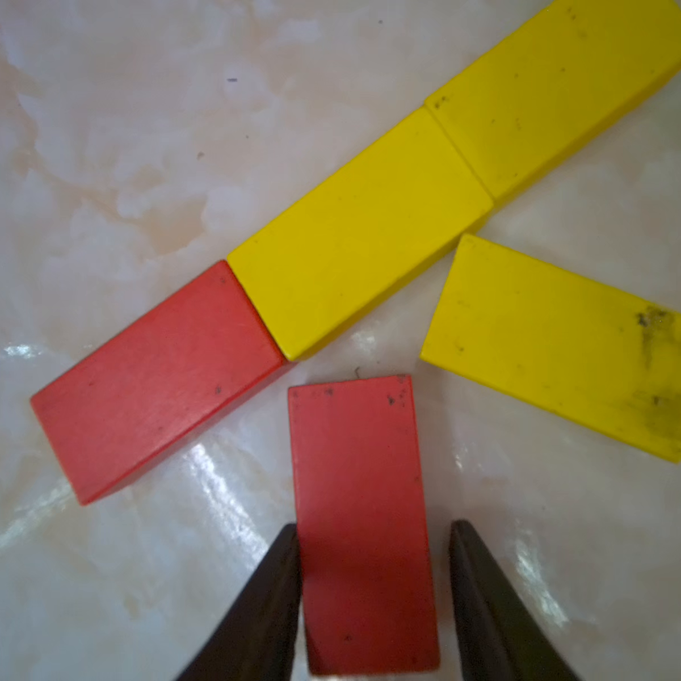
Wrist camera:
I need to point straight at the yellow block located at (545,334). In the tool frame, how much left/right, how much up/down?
right 0.042 meters, then up 0.046 meters
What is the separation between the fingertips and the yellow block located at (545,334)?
0.065 meters
